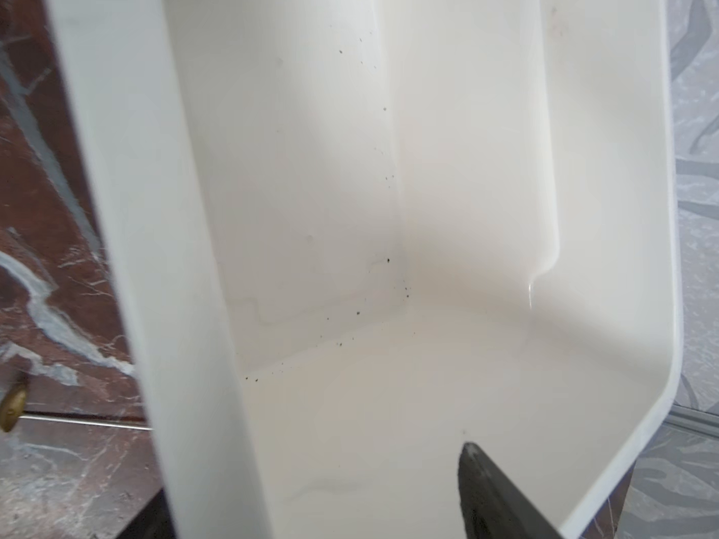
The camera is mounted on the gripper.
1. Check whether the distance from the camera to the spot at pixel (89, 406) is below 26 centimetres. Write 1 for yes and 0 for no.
1
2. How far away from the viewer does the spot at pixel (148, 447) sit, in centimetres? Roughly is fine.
19 centimetres or so.
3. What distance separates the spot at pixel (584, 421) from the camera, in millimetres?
The depth is 170 millimetres.
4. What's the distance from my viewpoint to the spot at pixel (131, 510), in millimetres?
About 188 millimetres.
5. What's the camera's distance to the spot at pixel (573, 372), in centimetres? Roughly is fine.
Its depth is about 20 centimetres.
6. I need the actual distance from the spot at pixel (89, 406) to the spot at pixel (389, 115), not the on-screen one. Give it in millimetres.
Approximately 271 millimetres.
